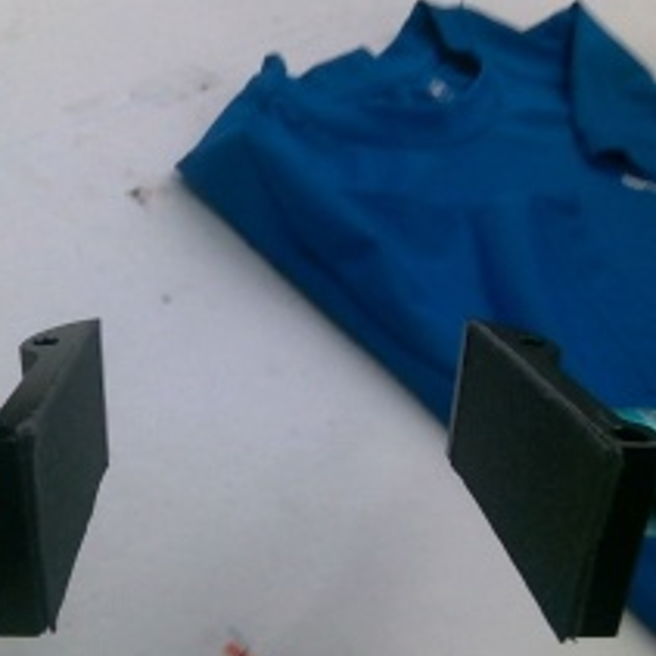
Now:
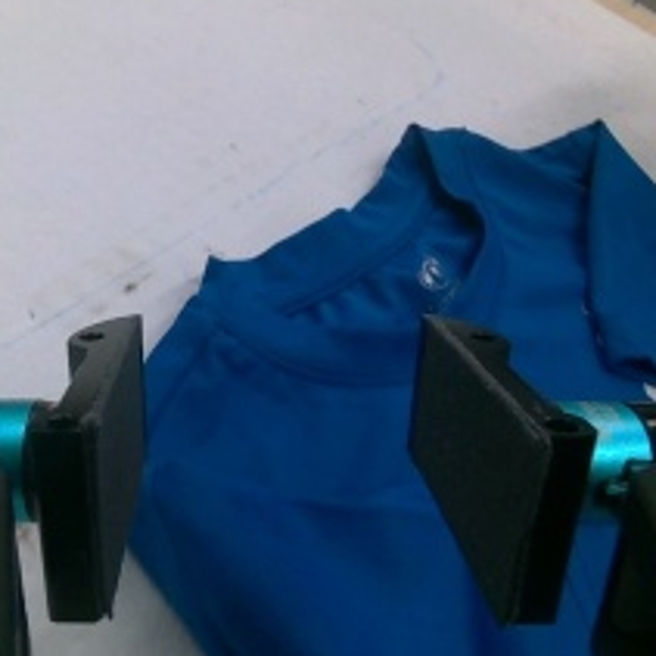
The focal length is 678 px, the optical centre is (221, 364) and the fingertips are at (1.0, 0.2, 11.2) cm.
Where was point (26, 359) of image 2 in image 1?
[131, 119]
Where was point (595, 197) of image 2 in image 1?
[575, 59]
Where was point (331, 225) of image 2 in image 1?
[359, 59]
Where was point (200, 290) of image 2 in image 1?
[261, 73]
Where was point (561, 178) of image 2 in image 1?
[546, 46]
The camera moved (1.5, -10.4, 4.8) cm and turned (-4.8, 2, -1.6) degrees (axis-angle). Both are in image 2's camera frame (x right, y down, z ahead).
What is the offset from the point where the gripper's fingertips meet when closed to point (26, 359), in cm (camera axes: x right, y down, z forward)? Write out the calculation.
Same point in image 1: (131, 119)
Lens distortion: small
Without the rotation = (131, 119) rotated by (4.8, -2, 1.6) degrees = (111, 48)
Disparity in y = 48 − 359 = -311 px
Pixels from centre = 48 − 364 = -316 px
Depth = (focal length × move down − pixels from centre × move ahead) ÷ disparity = (678 × (-10.4) − (-316) × 4.8) ÷ (-311) = (-7051.2 − (-1516.8)) ÷ (-311) = -5534.4 ÷ (-311) = 17.8 cm
Right of the camera = (x − centre x) × depth ÷ focal length = (26 − 221) × 17.8 ÷ 678 = -5.1 cm
Down from the camera = (y − centre y) × depth ÷ focal length = (359 − 364) × 17.8 ÷ 678 = -0.1 cm
Offset = (right, down, depth) − fingertips = (-5.1, -0.1, 17.8) − (1.0, 0.2, 11.2) = (-6.1, -0.3, 6.6) cm
Is that point where the fingertips would close? no
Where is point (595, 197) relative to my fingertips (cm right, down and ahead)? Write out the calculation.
Same point in image 1: (575, 59)
Lens distortion: small
Without the rotation = (575, 59) rotated by (4.8, -2, 1.6) degrees = (569, 4)
Disparity in y = 4 − 197 = -193 px
Pixels from centre = 4 − 364 = -360 px
Depth = (focal length × move down − pixels from centre × move ahead) ÷ disparity = (678 × (-10.4) − (-360) × 4.8) ÷ (-193) = (-7051.2 − (-1728)) ÷ (-193) = -5323.2 ÷ (-193) = 27.6 cm
Right of the camera ≈ 15.4 cm
Down from the camera ≈ -6.9 cm
Offset = (right, down, depth) − fingertips = (15.4, -6.9, 27.6) − (1.0, 0.2, 11.2) = (14.4, -7.1, 16.4) cm
Is that point where the fingertips would close? no
